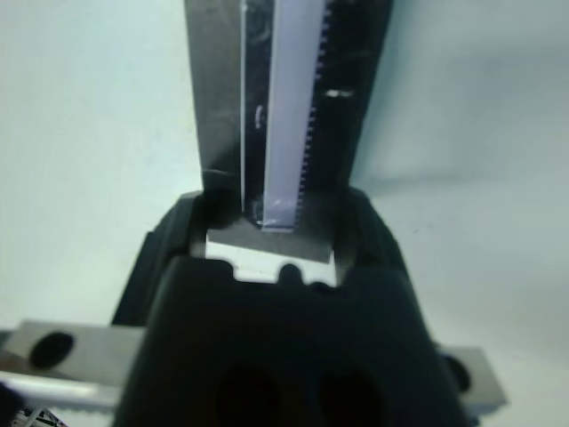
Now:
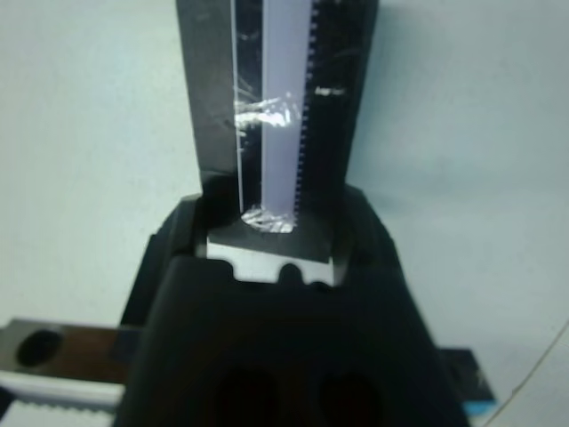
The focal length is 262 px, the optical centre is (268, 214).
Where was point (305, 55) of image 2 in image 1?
moved
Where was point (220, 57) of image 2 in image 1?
moved
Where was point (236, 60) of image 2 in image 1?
moved
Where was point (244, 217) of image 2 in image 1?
moved
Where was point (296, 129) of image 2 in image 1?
moved
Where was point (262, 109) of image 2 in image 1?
moved
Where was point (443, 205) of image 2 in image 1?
out of view
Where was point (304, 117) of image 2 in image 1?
moved
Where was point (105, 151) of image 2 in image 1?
out of view
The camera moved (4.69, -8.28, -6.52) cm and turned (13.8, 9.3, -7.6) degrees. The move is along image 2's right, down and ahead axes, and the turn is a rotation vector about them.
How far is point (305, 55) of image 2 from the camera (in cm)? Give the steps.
Match in image 1: it moved, so can't triangulate
Depth ≈ 7.1 cm
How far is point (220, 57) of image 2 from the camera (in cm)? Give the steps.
Match in image 1: it moved, so can't triangulate
Depth ≈ 7.5 cm
